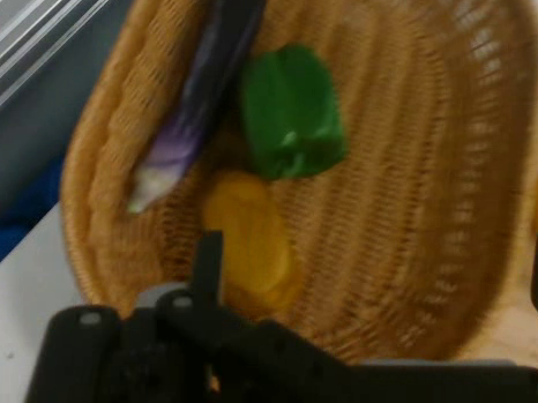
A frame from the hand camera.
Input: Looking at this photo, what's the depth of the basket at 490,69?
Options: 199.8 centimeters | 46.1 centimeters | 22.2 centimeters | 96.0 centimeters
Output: 46.1 centimeters
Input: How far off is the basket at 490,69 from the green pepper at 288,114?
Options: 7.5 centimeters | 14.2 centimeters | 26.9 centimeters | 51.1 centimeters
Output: 14.2 centimeters
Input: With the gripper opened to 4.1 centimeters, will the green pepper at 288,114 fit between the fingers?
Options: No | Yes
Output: No
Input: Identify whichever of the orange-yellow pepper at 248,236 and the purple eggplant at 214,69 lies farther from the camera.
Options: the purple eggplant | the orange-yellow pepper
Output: the purple eggplant
